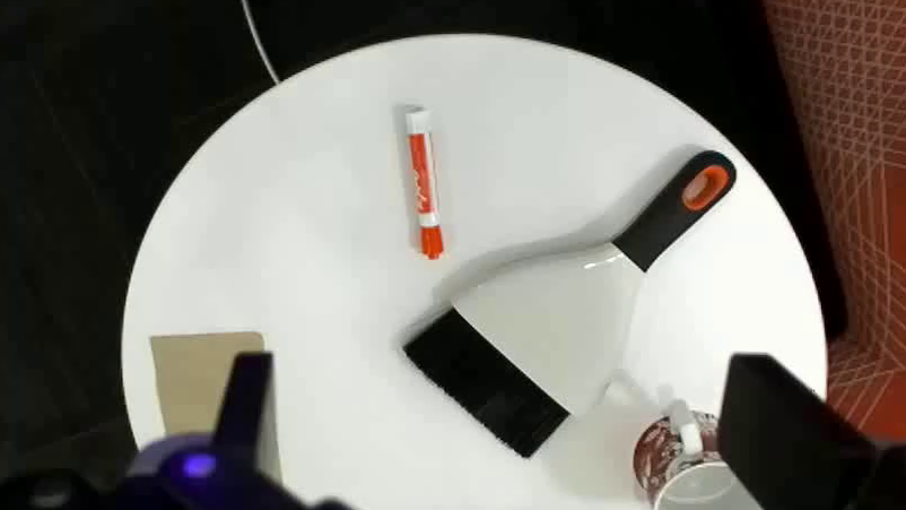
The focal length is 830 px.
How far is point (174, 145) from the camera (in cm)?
139.8
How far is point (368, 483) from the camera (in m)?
0.762
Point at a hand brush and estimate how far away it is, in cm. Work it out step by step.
Pixel: (521, 351)
Endpoints: (465, 408), (726, 158)
Span in pixels = √((726 - 465)² + (408 - 158)²) = 361 px
True span ≈ 28.5 cm
Depth = focal length × true span / span in pixels = 830 × 28.5 / 361 = 65.5 cm
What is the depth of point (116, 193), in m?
1.435
